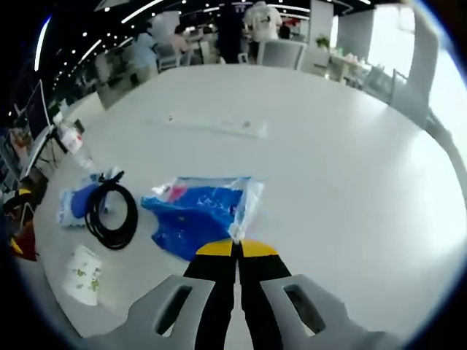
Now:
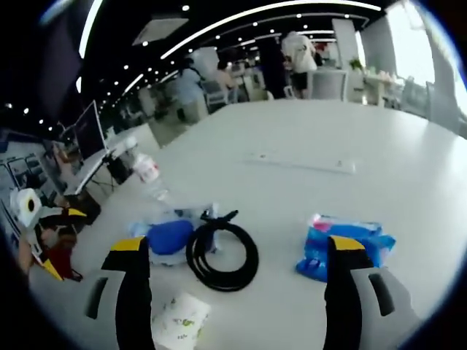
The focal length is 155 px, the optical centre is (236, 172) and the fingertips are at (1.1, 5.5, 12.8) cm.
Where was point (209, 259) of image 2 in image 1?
[102, 218]
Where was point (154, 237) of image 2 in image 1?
[74, 202]
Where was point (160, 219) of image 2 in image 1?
[80, 186]
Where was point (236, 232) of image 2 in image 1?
[122, 192]
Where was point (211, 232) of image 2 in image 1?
[105, 194]
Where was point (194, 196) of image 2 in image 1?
[110, 161]
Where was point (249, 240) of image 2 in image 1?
[131, 200]
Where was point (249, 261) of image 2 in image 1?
[127, 220]
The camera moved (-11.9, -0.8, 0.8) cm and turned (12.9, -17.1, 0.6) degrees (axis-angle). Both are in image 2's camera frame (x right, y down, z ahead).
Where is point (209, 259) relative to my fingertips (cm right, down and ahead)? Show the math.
In image 1: (102, 218)
Lens distortion: too large to triangulate
Depth by eye ~ 21.3 cm
Right of the camera ~ -4.2 cm
Down from the camera ~ 13.6 cm
Offset = (right, down, depth) - fingertips = (-4.2, 13.6, 21.3) - (1.1, 5.5, 12.8) = (-5.3, 8.1, 8.5) cm
Would the fingertips close on that exact spot? no
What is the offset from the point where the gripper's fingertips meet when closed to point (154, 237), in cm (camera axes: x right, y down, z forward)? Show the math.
In image 1: (74, 202)
Lens distortion: too large to triangulate
Depth by eye ~ 25.7 cm
Right of the camera ~ -16.3 cm
Down from the camera ~ 12.9 cm
Offset = (right, down, depth) - fingertips = (-16.3, 12.9, 25.7) - (1.1, 5.5, 12.8) = (-17.4, 7.4, 12.9) cm
Would the fingertips close on that exact spot? no
